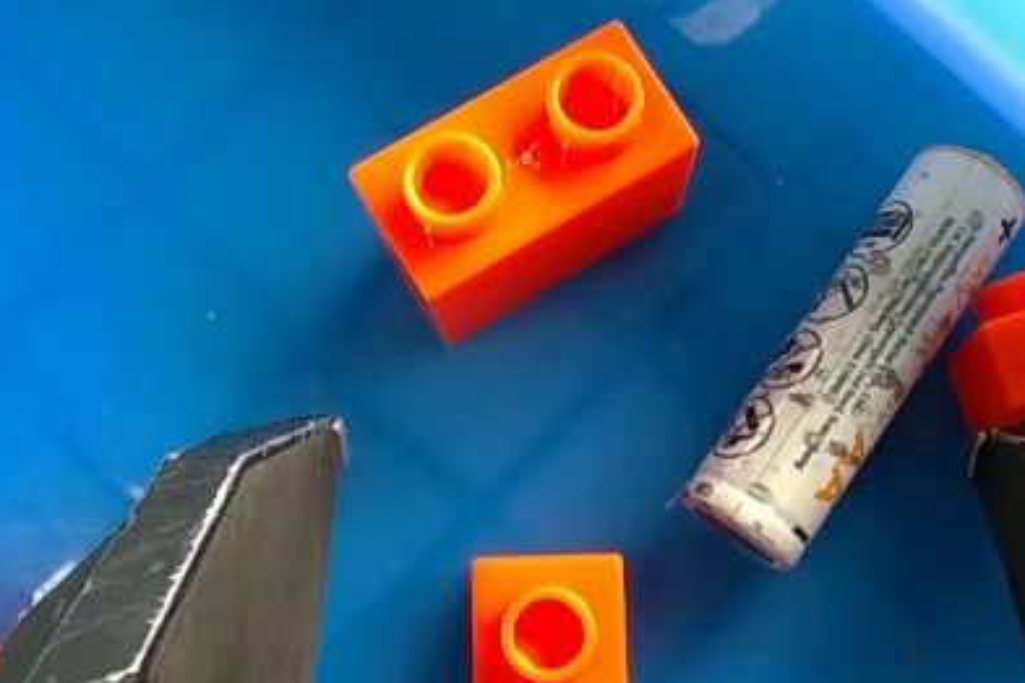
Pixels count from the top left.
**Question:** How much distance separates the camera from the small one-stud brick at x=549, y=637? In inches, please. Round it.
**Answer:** 4

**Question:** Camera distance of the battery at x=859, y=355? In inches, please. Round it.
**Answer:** 4

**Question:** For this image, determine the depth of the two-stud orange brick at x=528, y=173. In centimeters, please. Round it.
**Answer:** 10

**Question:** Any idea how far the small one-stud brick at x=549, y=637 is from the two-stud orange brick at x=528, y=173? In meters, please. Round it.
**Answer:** 0.04

